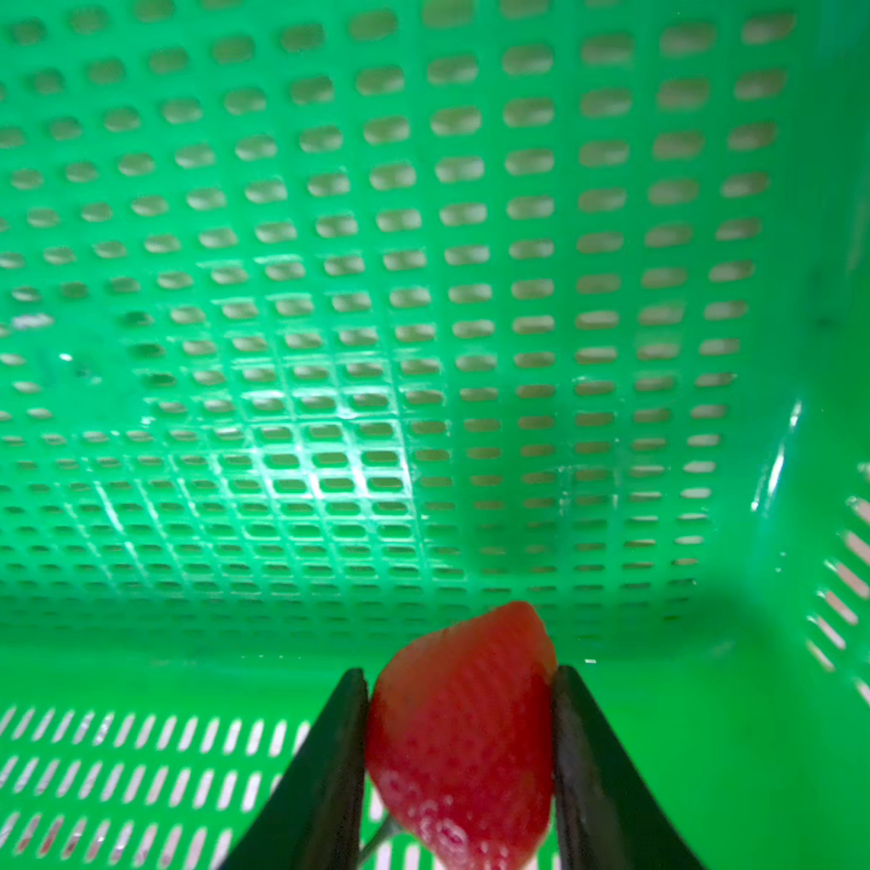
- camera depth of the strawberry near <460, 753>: 83 millimetres.
